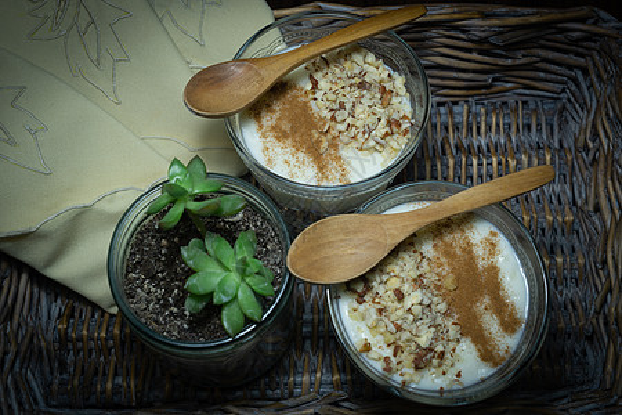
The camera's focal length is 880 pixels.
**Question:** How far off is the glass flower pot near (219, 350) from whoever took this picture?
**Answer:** That's 35.3 centimetres.

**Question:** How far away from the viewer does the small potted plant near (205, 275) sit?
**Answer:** Close to 34.4 centimetres.

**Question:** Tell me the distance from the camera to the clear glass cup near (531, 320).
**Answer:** Around 39.0 centimetres.

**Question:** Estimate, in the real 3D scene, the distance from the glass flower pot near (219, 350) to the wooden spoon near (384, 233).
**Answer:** About 9.0 centimetres apart.

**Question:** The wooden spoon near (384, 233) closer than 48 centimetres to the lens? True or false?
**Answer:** True

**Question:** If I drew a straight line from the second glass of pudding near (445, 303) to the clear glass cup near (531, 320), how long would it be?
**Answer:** I get 4.0 centimetres.

